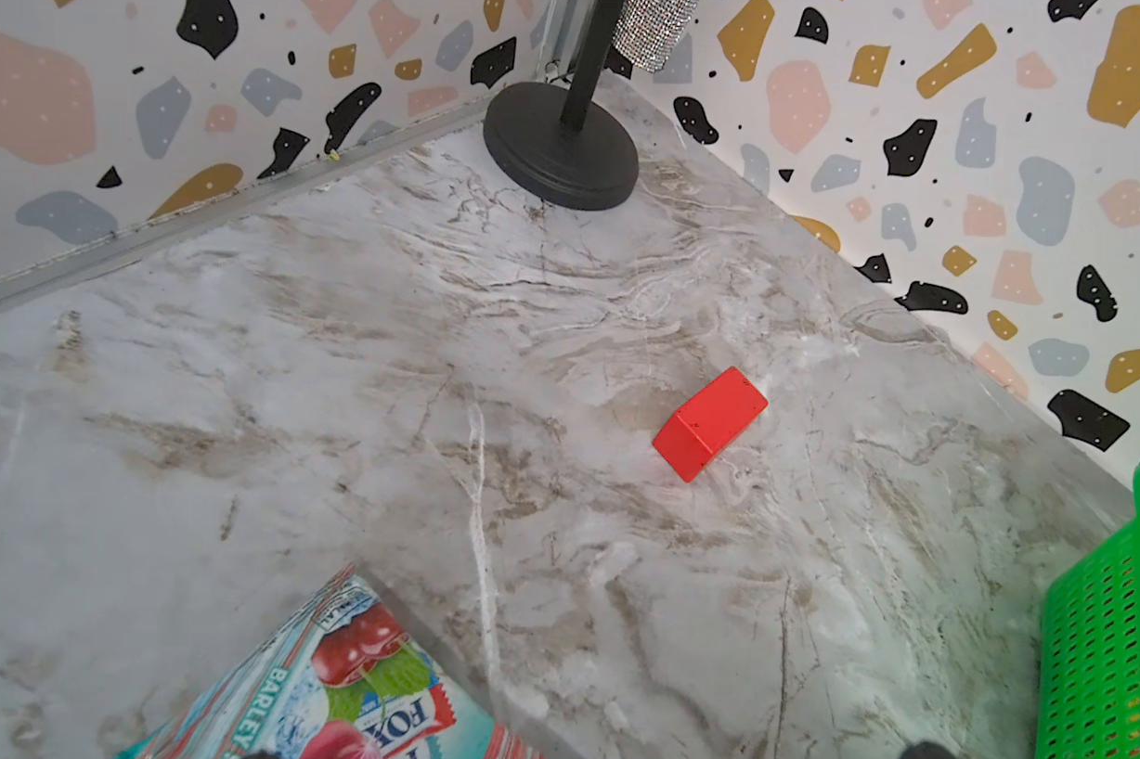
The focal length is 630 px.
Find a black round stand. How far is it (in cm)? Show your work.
Pixel: (568, 164)
Opposite edges: (486, 112), (635, 182)
Size in pixels = √((635 - 486)² + (182 - 112)²) = 165 px
True size ≈ 10.6 cm
Depth = focal length × true size / size in pixels = 630 × 10.6 / 165 = 40.5 cm
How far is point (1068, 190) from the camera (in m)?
0.428
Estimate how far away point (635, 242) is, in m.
0.416
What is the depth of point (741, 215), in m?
0.479
